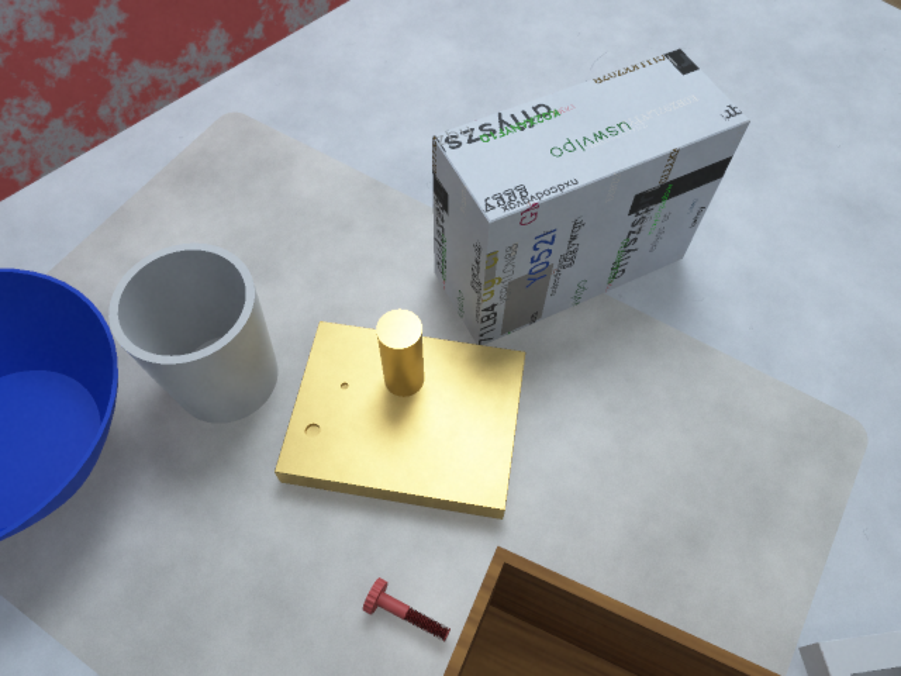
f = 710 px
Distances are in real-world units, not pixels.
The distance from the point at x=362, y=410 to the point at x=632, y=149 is 22 cm.
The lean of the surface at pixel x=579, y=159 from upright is 90 deg.
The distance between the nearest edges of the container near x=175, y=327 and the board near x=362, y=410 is 2 cm.
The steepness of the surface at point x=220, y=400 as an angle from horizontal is 86 deg.
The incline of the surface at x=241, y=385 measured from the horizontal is 86 deg.
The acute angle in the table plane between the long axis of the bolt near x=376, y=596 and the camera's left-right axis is 27 deg.
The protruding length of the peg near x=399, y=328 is 6 cm.
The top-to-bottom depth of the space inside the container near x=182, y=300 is 9 cm.
